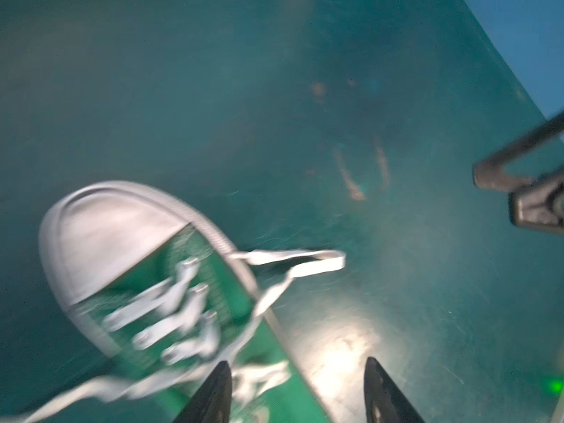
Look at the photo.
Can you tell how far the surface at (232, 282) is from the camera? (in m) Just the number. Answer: 0.164
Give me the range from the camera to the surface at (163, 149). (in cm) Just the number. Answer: 19.6
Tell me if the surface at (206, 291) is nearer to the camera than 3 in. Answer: No.
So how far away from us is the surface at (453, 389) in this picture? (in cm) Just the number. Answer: 21.6
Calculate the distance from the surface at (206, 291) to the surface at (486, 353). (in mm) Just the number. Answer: 296
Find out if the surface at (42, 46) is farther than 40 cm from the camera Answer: No.
